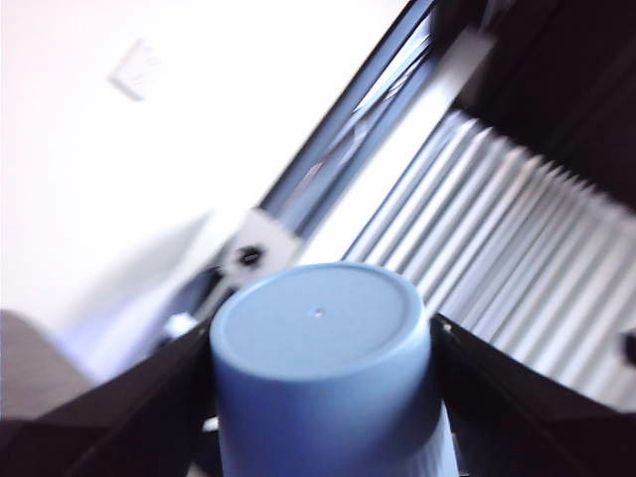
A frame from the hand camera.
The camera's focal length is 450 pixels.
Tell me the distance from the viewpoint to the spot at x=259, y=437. The depth is 9.9 cm.
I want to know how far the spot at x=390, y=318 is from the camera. Close to 10.8 cm.
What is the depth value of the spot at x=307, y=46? Around 110.5 cm.
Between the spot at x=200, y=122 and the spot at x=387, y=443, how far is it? Around 96.7 cm.
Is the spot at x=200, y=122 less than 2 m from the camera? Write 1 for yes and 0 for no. 1
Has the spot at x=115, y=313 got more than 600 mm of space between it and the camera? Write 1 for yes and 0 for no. 1
